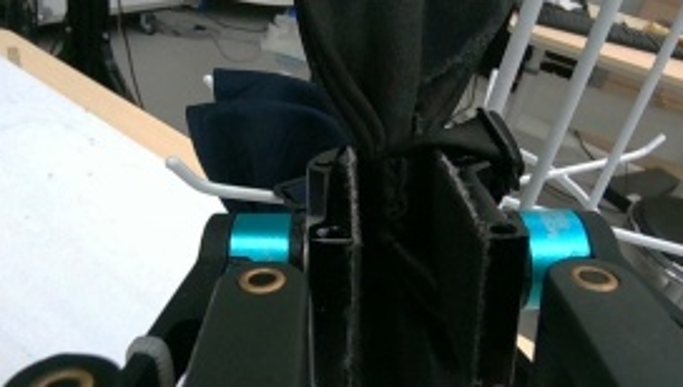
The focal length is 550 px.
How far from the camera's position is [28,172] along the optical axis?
1.525 ft

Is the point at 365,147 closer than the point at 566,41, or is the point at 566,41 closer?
the point at 365,147

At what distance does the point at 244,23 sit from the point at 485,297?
2927 mm

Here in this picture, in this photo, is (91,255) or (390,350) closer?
(390,350)

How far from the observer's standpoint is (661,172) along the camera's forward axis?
2.22 metres

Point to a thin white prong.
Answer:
(219, 189)

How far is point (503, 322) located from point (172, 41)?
2.59 m

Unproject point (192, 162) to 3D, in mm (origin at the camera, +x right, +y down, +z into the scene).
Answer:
(-151, -32, 549)

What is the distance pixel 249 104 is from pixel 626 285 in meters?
0.12

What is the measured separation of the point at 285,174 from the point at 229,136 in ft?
0.07

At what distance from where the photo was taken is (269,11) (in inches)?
119.11

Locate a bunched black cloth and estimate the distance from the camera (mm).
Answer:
(395, 11), 97 mm

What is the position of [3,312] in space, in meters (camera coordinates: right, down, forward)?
(-0.216, 0.076, 0.347)

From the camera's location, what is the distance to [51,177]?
0.47 meters

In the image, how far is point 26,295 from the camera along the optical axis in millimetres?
363

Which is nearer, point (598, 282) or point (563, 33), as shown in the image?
point (598, 282)

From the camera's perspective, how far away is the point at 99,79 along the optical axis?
1.47 meters

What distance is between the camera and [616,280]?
0.225ft

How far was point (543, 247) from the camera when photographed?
8.0 cm
